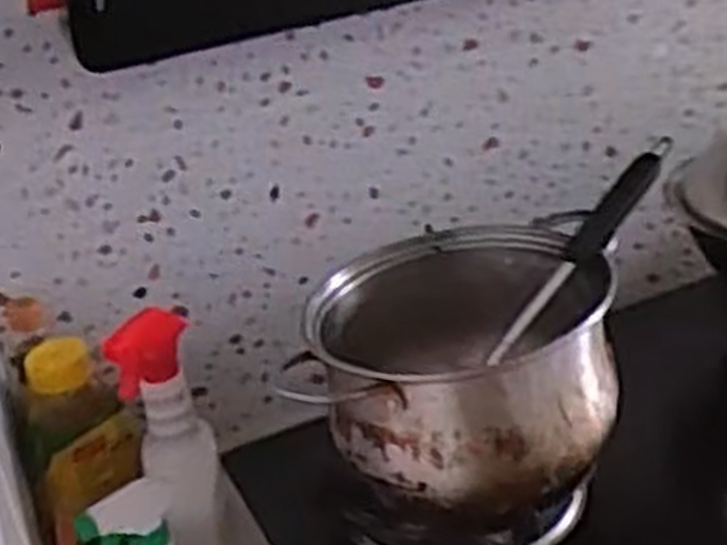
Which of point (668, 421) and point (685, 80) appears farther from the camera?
point (685, 80)

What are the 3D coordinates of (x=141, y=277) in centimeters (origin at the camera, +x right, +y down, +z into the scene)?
(-22.2, 0.5, 115.2)

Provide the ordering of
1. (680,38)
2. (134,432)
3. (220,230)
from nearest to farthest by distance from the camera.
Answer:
1. (134,432)
2. (220,230)
3. (680,38)

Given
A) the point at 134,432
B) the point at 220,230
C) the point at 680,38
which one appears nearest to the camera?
the point at 134,432

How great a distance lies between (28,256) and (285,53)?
31.5cm

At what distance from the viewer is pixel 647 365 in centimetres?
119.0

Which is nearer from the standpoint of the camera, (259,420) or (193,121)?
(193,121)

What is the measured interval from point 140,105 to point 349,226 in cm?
26.5

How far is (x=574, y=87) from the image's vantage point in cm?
126.3

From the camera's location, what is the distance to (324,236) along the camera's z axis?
1.221 meters

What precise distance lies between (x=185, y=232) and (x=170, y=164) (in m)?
0.075

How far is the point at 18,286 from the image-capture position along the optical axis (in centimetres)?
110.6

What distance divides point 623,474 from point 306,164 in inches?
17.70

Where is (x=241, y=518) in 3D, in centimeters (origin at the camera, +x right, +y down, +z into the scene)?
(-11.5, 23.2, 108.3)

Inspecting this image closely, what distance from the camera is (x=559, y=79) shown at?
1251 millimetres

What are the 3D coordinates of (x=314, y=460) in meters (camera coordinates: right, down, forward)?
(-0.042, 0.162, 0.987)

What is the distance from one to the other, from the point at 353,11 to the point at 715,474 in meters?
0.612

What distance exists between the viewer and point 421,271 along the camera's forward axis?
969mm

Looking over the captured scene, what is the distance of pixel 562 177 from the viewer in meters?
1.301

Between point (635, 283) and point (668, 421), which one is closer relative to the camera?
point (668, 421)

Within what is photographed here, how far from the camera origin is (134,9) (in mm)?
994

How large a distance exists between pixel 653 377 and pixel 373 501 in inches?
14.88

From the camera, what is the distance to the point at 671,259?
1393 mm
